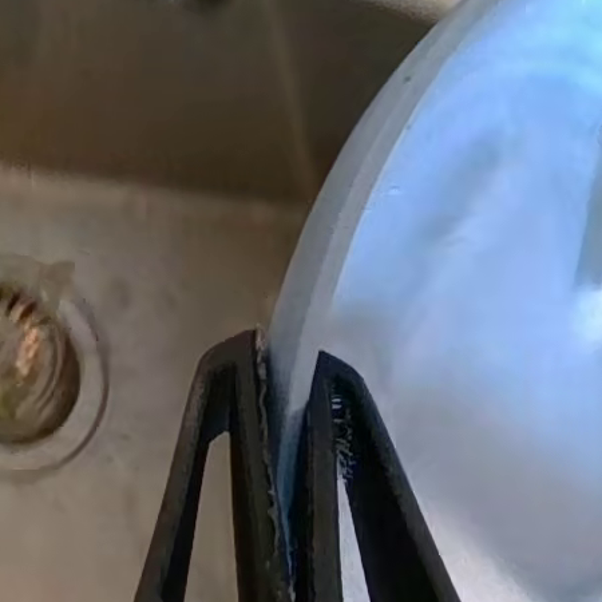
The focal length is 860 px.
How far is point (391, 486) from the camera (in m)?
0.110
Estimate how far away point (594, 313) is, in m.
0.187
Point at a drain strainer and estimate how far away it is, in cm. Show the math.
Location: (0, 336)
Edges: (4, 256), (4, 471)
Size in pixels = 471 - 256 = 215 px
Physical size ≈ 11.5 cm
Depth = focal length · physical size / size in pixels = 860 · 11.5 / 215 = 46.0 cm
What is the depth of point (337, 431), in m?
0.121
